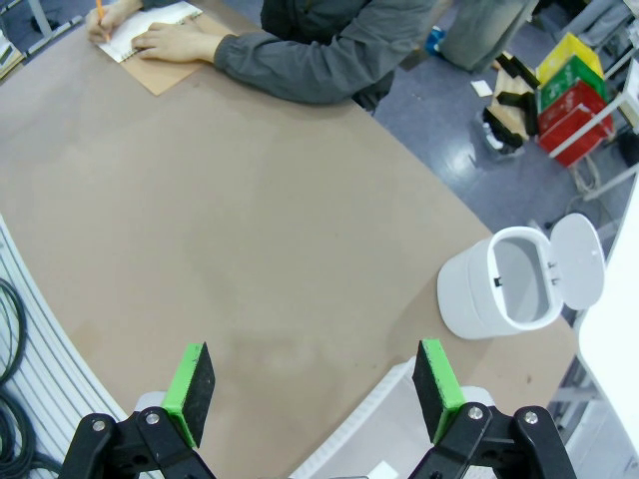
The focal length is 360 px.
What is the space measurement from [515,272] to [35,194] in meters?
0.77

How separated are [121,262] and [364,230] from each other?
354 mm

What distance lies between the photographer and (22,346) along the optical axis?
506mm

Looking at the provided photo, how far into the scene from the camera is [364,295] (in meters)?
0.50

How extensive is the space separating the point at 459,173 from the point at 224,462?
5.451 feet

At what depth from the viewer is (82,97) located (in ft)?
1.69

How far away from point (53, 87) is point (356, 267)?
662 mm

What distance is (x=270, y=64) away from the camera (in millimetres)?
520

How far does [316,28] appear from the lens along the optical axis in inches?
24.36

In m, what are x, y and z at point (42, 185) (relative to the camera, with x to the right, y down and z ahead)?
(-0.451, -0.106, 0.461)

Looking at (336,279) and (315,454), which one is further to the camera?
(336,279)

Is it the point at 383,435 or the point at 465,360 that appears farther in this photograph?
the point at 465,360

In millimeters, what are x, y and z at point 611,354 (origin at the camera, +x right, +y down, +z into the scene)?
(610, 219, 555)

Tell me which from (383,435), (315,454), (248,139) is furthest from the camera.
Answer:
(248,139)

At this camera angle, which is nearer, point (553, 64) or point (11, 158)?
point (11, 158)

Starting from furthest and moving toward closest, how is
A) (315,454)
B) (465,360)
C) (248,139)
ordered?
(248,139), (465,360), (315,454)

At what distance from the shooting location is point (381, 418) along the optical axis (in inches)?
17.91

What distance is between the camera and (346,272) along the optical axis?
0.51 metres

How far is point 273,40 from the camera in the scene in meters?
0.53

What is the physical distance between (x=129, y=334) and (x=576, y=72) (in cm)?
248.0

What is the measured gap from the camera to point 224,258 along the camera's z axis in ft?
1.58

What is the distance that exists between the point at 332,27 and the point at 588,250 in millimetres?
571

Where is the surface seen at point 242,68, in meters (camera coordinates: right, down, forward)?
(-0.124, -0.293, 0.525)
